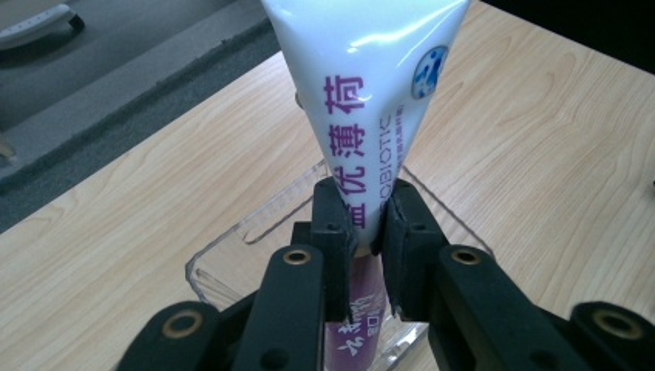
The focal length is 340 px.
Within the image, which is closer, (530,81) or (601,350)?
(601,350)

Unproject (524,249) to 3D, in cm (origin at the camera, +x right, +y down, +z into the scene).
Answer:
(14.9, 4.8, 25.3)

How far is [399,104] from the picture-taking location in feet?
0.235

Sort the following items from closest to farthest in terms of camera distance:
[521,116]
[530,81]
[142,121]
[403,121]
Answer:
1. [403,121]
2. [521,116]
3. [530,81]
4. [142,121]

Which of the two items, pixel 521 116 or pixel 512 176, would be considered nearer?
pixel 512 176

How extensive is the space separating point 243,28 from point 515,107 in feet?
4.322

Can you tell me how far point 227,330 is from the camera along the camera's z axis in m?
0.063

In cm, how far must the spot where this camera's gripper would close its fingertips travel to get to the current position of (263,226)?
6.7

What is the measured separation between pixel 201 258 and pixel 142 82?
1.350m

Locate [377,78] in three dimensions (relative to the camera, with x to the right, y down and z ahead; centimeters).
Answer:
(1.0, -2.1, 6.7)

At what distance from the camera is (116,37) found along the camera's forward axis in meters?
1.399

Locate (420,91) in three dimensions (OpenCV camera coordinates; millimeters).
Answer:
(20, -20, 73)

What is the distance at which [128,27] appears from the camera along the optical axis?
143.5 cm

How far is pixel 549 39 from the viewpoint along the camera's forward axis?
0.370m

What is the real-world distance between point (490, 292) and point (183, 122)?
13.32 inches

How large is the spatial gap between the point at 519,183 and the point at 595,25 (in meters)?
0.662

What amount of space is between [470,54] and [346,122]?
353mm

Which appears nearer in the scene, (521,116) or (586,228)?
(586,228)

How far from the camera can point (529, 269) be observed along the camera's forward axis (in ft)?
0.805

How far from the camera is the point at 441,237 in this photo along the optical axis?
0.078 m

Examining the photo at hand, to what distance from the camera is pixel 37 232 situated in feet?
0.933

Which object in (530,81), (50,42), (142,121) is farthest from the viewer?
(50,42)

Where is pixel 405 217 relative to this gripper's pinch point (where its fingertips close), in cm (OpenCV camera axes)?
(1.0, 0.0, -3.1)

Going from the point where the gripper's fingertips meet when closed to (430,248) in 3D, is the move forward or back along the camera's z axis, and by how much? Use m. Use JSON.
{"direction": "back", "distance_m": 0.036}

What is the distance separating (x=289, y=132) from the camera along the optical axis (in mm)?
324

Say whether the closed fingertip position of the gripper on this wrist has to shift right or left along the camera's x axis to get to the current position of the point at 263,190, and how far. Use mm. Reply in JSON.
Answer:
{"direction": "left", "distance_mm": 66}

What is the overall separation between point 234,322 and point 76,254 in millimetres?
281
